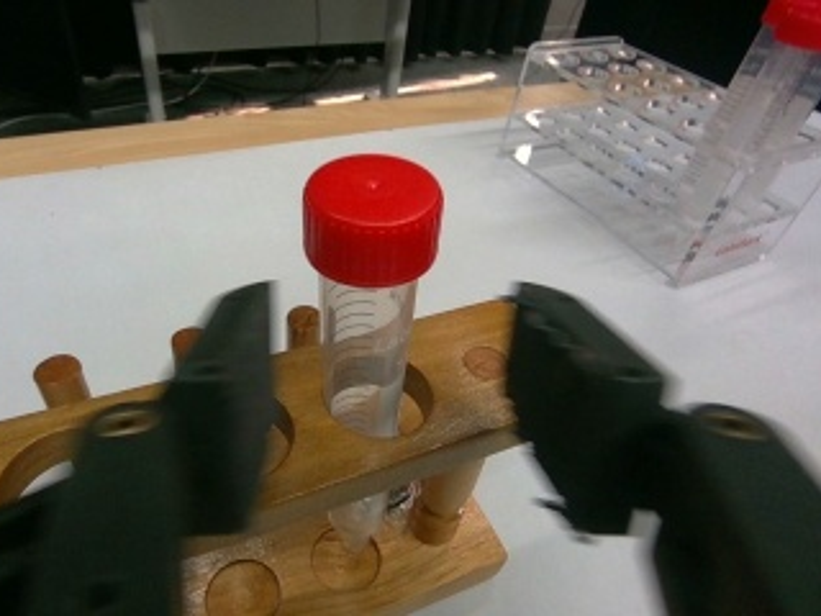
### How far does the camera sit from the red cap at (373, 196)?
Estimated at 0.066 metres.

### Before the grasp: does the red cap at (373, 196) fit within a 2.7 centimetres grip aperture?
Yes.

